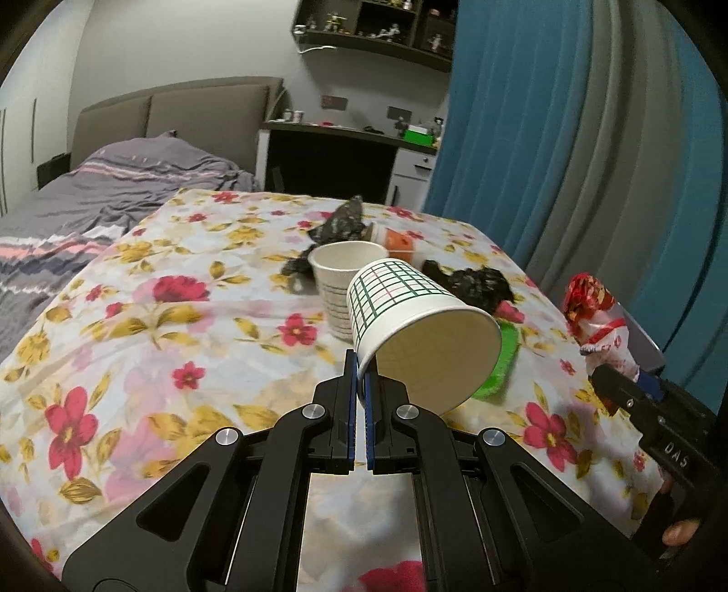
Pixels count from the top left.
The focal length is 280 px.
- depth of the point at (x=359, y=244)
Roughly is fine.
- 27 centimetres or so.
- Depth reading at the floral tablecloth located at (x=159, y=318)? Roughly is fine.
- I'd say 23 centimetres.
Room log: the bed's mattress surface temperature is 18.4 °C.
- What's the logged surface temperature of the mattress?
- 18.4 °C
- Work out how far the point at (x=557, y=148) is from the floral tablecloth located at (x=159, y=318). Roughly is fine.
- It comes to 87 centimetres.
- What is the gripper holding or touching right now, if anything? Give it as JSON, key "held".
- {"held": "white cup with a green grid pattern"}
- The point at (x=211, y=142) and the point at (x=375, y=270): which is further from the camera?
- That's the point at (x=211, y=142).
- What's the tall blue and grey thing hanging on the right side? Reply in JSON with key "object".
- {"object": "curtain"}
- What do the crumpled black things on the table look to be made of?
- thin plastic, like bags
